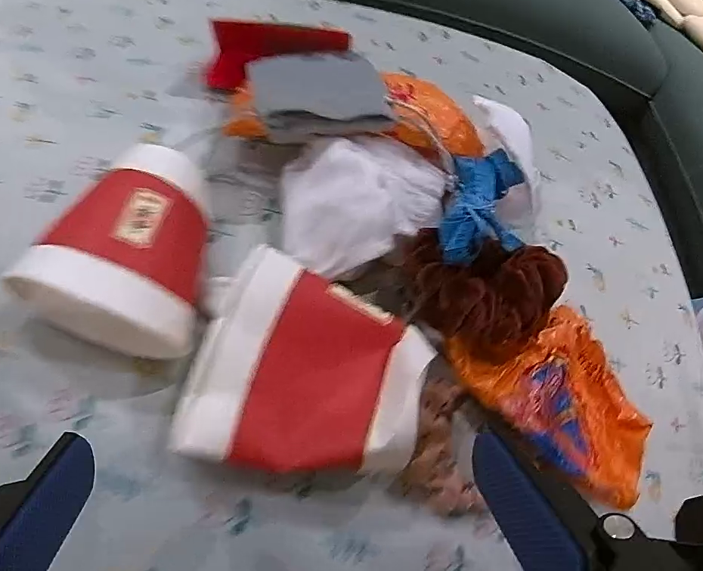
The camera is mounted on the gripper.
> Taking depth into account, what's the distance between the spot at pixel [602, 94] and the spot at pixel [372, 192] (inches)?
It comes to 34.5 in.
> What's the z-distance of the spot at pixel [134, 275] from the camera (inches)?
Its depth is about 6.5 in.
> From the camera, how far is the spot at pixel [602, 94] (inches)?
The depth is 32.0 in.
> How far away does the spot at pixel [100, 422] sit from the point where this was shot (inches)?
Close to 6.6 in.
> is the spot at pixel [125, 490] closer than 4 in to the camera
no
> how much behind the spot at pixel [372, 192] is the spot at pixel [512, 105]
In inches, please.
5.7 in.
